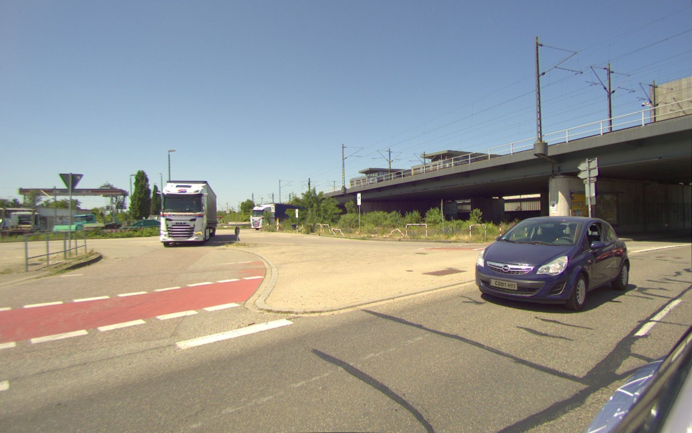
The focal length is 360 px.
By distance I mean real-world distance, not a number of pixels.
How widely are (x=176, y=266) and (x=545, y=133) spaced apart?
27983 mm

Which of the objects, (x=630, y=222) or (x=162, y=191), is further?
(x=630, y=222)

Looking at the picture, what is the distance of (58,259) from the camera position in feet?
42.4

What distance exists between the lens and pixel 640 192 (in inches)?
1337

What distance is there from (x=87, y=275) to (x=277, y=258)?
6.09 metres

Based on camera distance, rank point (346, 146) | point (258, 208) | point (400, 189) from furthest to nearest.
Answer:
point (346, 146)
point (258, 208)
point (400, 189)

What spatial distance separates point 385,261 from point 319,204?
128 feet

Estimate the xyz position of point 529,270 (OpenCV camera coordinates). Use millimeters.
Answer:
(3005, 884, 5708)

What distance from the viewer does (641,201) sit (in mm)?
33889

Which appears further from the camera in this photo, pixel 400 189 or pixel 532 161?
pixel 400 189

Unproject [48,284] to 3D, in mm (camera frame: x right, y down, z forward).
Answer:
(-6845, 1614, 8372)

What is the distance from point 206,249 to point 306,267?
10.2 metres

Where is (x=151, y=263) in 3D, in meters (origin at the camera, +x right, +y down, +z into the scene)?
(-6.77, 1.75, 12.72)

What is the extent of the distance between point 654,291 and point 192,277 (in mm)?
10165

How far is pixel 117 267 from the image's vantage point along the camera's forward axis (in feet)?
37.7

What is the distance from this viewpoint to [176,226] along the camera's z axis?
70.9 ft

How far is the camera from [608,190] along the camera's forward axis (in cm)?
2971

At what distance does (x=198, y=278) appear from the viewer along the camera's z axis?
29.9 ft

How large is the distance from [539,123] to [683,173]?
18409mm

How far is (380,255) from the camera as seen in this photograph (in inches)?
577

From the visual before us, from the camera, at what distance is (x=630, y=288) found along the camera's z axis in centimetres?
720

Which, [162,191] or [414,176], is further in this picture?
[414,176]

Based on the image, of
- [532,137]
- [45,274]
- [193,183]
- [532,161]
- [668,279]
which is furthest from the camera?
[532,161]
